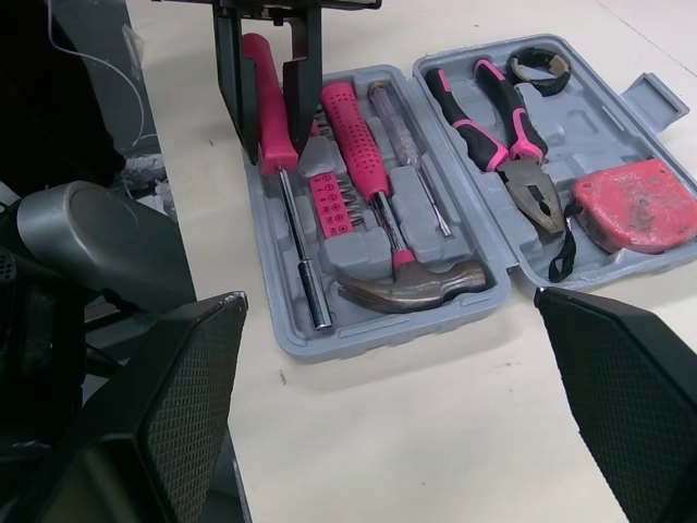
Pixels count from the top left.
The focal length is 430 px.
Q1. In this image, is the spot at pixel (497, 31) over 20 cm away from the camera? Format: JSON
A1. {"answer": true}

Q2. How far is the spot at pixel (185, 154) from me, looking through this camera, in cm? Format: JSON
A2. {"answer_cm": 29.8}

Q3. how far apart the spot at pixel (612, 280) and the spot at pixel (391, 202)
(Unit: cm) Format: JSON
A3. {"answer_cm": 12.5}

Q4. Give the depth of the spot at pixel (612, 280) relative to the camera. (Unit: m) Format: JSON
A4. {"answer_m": 0.221}

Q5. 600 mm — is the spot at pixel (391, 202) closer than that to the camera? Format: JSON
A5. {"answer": true}

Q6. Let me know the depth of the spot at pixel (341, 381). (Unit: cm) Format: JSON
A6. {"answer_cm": 21.3}

